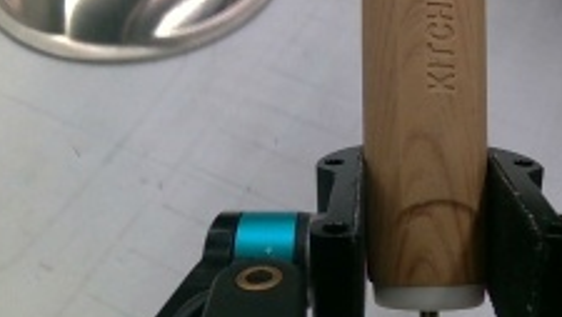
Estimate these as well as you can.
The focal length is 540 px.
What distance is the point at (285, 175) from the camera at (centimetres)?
about 21.5 centimetres
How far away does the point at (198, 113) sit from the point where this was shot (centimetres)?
about 23.6 centimetres
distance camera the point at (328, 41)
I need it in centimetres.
about 25.7 centimetres
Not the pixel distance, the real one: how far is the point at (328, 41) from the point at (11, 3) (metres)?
about 0.147 metres
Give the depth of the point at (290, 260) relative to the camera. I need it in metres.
about 0.074 metres
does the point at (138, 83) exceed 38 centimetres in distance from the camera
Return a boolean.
false
